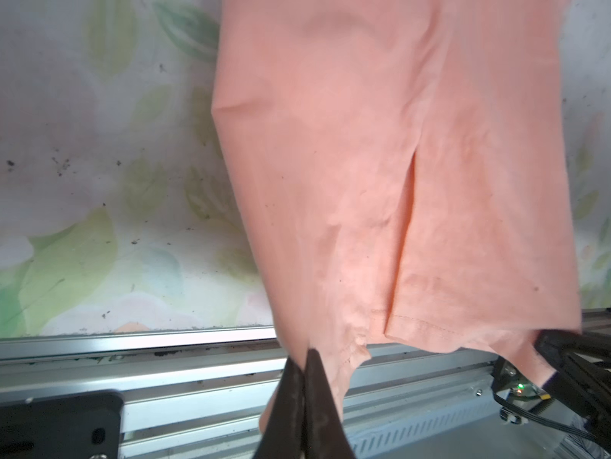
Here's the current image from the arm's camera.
Q1. Checking: how far is point [520, 149] from point [503, 134] (m)? Number only.
A1. 0.017

Q2. Depth to point [336, 70], please. I need it in m. Number only.
A2. 0.145

Q3. Is it the case that point [8, 133] lies farther from the camera than point [233, 322]? Answer yes or no.
A3. no

Q4. How far away from the viewer does point [561, 230] sit (m)? Number only.
A4. 0.178

